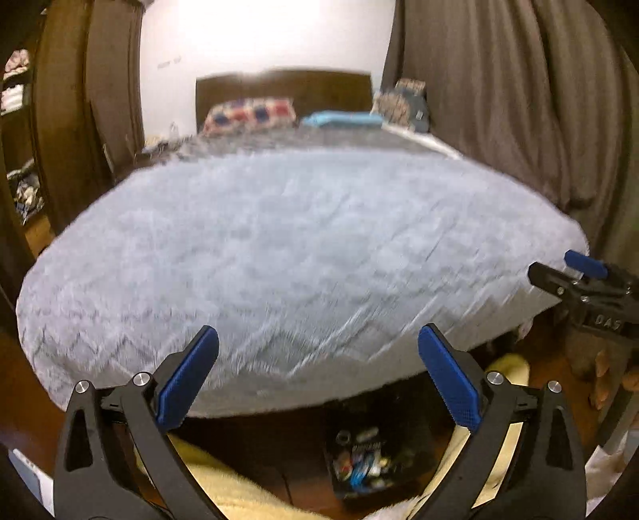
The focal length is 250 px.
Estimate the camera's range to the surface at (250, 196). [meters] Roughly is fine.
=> 0.47 m.
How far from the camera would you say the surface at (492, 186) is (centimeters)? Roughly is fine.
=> 63 cm.
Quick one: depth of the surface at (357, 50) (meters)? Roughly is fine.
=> 1.55 m.
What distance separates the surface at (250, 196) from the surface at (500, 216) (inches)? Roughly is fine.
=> 22 in.
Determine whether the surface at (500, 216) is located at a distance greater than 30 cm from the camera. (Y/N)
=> Y.
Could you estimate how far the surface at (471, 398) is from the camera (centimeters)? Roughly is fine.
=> 6 cm.
